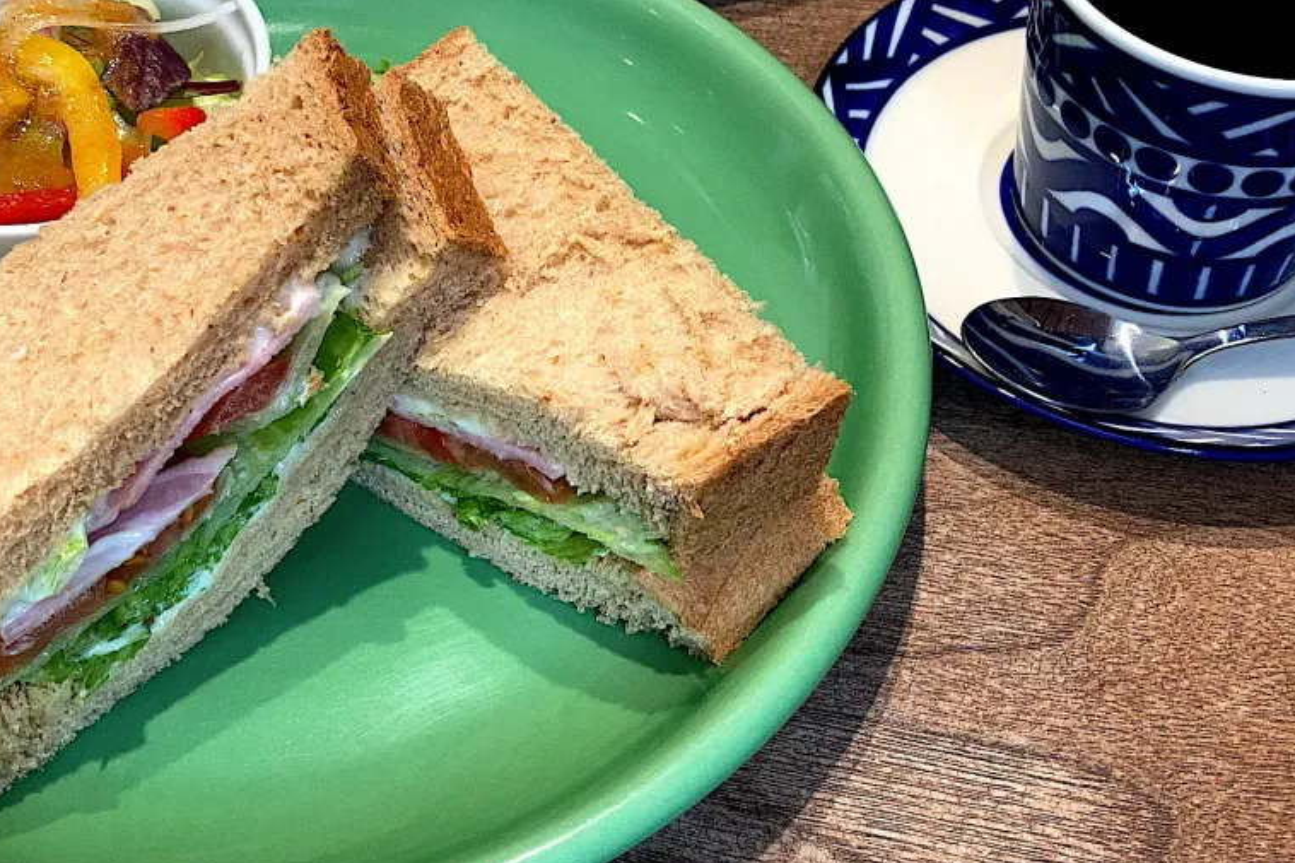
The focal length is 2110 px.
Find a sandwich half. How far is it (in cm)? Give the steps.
Position in the image: (609, 395)
Opposite edges: (419, 57), (737, 641)
Size in pixels = √((737 - 419)² + (641 - 57)²) = 665 px
Physical size ≈ 10.9 cm
Distance = focal length × physical size / size in pixels = 2110 × 10.9 / 665 = 34.6 cm
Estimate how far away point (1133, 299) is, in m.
0.37
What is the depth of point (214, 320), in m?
0.33
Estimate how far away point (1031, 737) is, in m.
0.33
